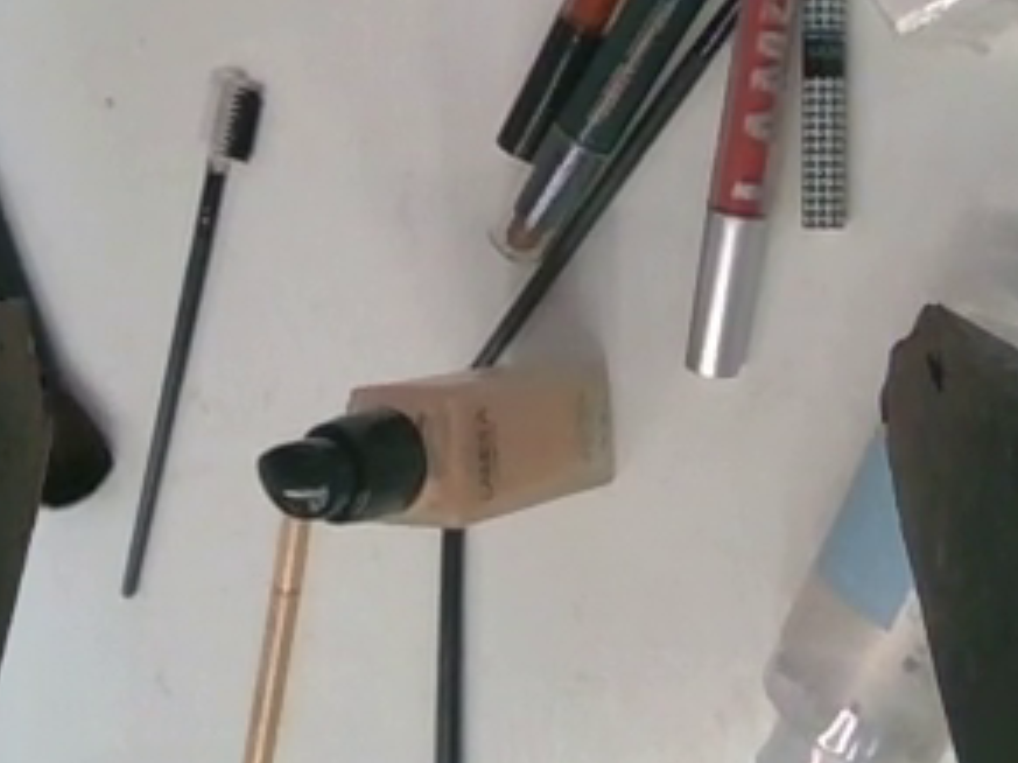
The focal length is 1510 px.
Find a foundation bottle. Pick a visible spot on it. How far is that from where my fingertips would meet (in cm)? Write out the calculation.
Where the fingertips would meet: at (465, 330), depth ≈ 14.9 cm
Foundation bottle: at (442, 453), depth ≈ 33.1 cm
Forward = object depth − fingertip depth = 33.1 − 14.9 = 18.2 cm
Right of the fingertips ≈ -0.7 cm
Down from the fingertips ≈ 4.8 cm
Total distance = √(forward² + right² + down²) = √(18.2² + (-0.7)² + 4.8²) = 18.8 cm
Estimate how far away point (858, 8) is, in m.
0.344
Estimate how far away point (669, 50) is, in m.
0.365
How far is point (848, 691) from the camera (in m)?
0.302
